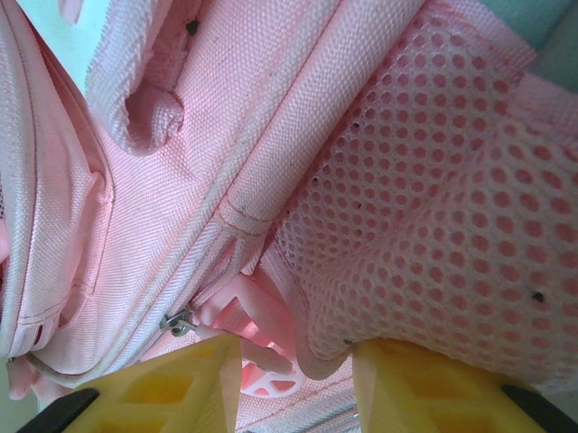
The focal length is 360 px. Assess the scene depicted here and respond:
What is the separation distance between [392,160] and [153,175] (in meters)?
0.063

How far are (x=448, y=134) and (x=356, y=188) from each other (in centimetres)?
2.4

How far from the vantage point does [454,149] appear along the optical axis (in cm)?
7.7

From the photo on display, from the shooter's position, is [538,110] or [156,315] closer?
[538,110]

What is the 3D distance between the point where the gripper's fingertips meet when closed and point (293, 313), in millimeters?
12

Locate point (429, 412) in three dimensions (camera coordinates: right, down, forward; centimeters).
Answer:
(2.2, 3.1, 5.6)

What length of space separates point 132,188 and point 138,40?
4.7 cm

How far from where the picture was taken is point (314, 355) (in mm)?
96

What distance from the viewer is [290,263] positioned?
4.08 inches

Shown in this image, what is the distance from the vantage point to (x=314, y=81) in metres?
0.076

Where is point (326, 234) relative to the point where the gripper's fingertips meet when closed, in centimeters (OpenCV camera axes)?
(0.8, -3.1, 0.1)

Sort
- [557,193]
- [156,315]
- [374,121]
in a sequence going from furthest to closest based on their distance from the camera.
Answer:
1. [156,315]
2. [374,121]
3. [557,193]

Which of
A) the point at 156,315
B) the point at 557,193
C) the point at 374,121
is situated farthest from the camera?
the point at 156,315

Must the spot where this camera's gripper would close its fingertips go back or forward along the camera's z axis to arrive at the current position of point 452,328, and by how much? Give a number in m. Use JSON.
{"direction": "back", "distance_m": 0.022}

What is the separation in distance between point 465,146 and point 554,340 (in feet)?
0.135

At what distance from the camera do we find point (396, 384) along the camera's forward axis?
6.4 cm

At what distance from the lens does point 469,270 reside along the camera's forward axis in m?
0.068

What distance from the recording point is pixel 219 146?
0.086 meters

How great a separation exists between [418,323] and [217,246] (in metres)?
0.054

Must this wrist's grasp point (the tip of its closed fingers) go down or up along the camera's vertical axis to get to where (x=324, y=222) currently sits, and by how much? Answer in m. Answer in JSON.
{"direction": "up", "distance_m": 0.034}

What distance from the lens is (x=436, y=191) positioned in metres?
0.080

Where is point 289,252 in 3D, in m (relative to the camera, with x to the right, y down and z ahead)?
(0.000, 0.009, 0.103)

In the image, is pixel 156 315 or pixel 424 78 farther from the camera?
pixel 156 315

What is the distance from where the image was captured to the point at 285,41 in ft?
0.240

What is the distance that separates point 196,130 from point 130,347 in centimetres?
8.3

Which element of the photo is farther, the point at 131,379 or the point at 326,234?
the point at 326,234

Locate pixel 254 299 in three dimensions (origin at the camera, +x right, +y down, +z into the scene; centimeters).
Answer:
(-1.0, 2.3, 10.6)
